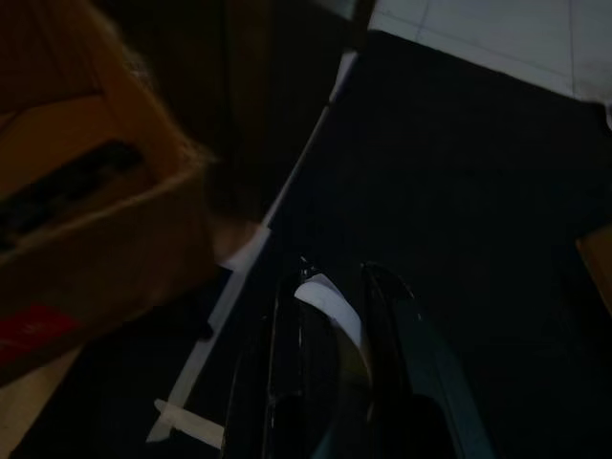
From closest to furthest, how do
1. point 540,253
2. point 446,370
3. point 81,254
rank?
point 446,370
point 81,254
point 540,253

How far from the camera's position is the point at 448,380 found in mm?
66

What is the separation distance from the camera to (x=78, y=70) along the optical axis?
0.422m

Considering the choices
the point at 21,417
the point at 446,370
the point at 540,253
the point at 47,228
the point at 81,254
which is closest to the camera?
the point at 446,370

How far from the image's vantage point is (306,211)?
2.806ft

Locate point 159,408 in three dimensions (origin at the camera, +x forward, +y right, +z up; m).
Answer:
(0.629, -0.238, -0.298)

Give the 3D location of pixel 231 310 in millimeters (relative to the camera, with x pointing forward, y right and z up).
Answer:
(724, -138, -159)

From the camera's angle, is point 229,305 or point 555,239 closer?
point 229,305

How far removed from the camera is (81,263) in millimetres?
225

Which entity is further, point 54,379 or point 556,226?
point 556,226

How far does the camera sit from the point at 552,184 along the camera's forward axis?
1.004m

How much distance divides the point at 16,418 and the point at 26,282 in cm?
56.2

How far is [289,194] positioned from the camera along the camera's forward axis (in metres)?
0.869

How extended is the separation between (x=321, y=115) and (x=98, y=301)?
0.822 metres

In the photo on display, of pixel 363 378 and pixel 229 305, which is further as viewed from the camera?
pixel 229 305

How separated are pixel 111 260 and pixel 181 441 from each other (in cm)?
49.4

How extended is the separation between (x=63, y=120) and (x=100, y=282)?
26.1cm

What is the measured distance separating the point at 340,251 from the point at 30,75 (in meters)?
0.591

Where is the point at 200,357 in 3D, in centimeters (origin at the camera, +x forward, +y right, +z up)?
(67.6, -18.4, -23.0)

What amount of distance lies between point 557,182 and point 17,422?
124.0 cm

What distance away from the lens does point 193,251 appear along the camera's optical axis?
30.4 cm

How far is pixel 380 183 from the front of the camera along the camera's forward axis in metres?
0.922

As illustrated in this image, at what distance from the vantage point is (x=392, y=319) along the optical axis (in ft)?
0.249
